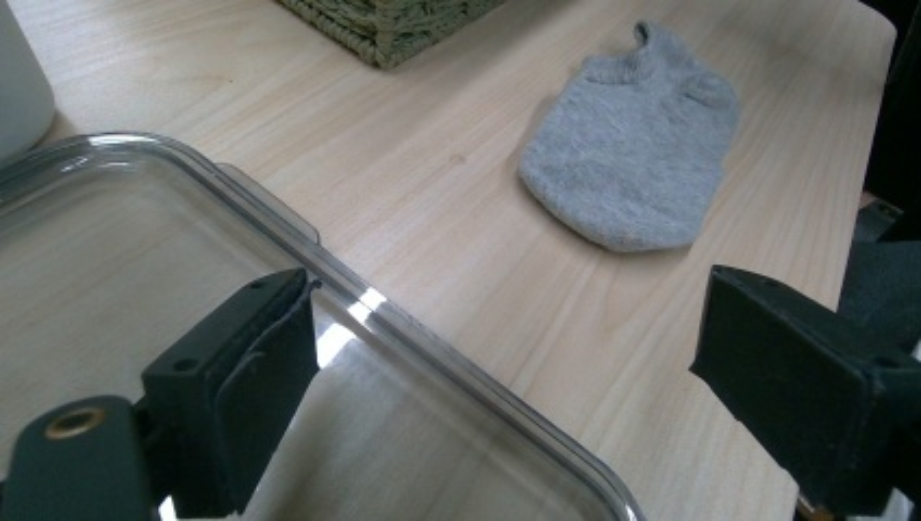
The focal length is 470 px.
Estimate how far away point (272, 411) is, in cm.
7.6
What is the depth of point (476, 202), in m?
0.169
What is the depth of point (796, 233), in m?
0.202
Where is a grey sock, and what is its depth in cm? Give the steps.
Position in the image: (624, 150)
Endpoints: (565, 92), (714, 194)
Size in pixels = √((714 - 565)² + (194 - 92)²) = 181 px
Physical size ≈ 7.7 cm
Distance from the camera = focal length · physical size / size in pixels = 470 · 7.7 / 181 = 20.0 cm
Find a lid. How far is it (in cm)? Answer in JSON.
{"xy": [142, 229], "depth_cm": 13.4}
